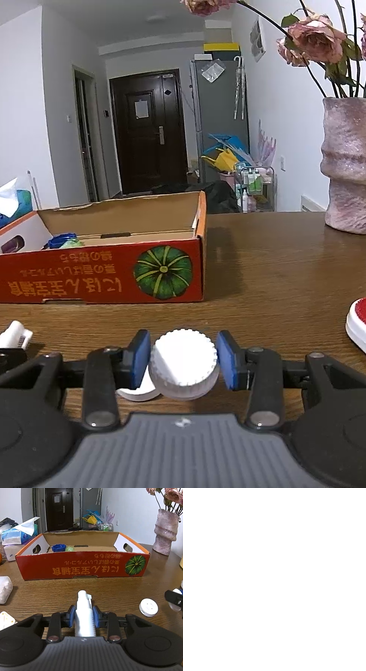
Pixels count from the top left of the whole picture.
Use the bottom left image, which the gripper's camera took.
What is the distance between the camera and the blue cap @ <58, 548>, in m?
~0.381 m
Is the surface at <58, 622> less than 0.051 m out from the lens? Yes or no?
No
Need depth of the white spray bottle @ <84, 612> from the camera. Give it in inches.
~5.1 in
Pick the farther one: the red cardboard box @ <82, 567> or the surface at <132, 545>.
The surface at <132, 545>
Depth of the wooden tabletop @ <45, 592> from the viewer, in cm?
~20.9 cm
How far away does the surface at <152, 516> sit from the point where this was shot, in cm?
~77.2 cm
